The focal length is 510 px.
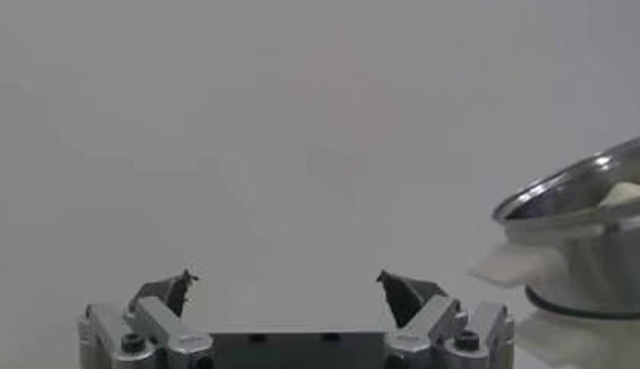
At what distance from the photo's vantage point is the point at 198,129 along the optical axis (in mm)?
693

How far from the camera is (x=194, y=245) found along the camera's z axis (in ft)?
2.28

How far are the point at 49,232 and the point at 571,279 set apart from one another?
0.63m

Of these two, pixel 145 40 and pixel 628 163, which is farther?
pixel 145 40

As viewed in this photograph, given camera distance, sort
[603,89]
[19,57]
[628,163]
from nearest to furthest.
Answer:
[628,163] < [19,57] < [603,89]

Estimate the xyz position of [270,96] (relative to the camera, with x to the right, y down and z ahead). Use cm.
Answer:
(-7.0, -12.4, 70.7)

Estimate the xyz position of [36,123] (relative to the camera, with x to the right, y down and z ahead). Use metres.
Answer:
(-0.400, -0.085, 0.666)

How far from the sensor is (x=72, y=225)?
0.67 meters

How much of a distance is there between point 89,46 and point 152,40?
9.0 centimetres

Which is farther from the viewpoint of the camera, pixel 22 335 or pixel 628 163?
pixel 22 335

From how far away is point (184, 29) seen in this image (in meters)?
0.69

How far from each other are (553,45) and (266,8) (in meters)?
0.43

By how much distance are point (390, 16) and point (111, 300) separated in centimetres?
56.5

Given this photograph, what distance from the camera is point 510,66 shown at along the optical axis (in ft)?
2.52

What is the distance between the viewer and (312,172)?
2.354ft

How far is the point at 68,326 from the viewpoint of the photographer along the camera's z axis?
671 millimetres

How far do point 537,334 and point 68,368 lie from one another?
0.59 m

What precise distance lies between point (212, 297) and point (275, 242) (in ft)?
0.38

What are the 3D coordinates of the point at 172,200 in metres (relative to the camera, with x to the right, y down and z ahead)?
(-0.207, 0.023, 0.689)

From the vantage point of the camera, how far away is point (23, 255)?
66.6 cm

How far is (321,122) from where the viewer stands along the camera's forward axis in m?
0.72

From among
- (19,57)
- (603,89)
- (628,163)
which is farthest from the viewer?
(603,89)
